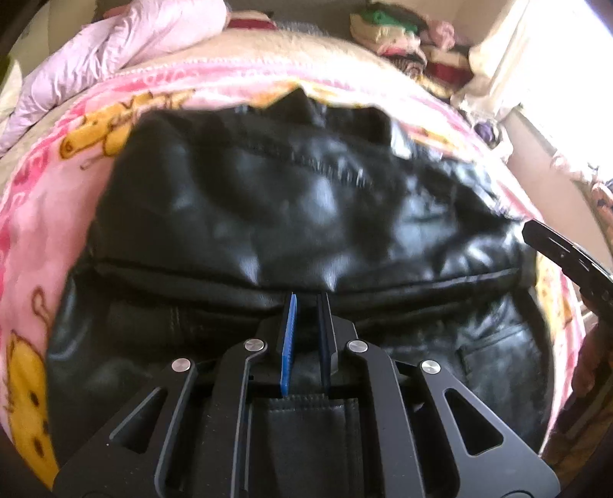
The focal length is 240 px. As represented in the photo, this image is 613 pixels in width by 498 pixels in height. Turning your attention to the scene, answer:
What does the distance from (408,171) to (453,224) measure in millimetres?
65

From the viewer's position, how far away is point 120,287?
3.82 inches

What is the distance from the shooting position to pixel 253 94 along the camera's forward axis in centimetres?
30.1

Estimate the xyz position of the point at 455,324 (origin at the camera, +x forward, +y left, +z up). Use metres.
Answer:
(0.154, -0.121, -0.064)

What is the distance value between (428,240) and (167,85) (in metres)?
0.445

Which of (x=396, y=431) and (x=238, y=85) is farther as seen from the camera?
(x=238, y=85)

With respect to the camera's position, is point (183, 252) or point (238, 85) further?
point (238, 85)

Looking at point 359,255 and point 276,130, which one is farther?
point 276,130

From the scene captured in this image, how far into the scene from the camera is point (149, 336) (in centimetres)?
9.9

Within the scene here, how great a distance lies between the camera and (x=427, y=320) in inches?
5.85

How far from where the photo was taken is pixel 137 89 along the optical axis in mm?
268

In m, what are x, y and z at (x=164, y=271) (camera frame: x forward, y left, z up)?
(0.105, 0.072, -0.014)

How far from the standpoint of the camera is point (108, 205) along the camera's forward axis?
0.111m

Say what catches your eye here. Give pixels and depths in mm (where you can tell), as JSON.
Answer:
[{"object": "pink blanket", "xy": [35, 215]}, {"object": "black jacket", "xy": [291, 215], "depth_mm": 145}]

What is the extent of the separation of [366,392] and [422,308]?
4.28 inches

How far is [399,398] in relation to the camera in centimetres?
4.9

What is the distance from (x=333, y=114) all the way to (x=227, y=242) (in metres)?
0.258

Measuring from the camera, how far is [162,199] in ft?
0.396
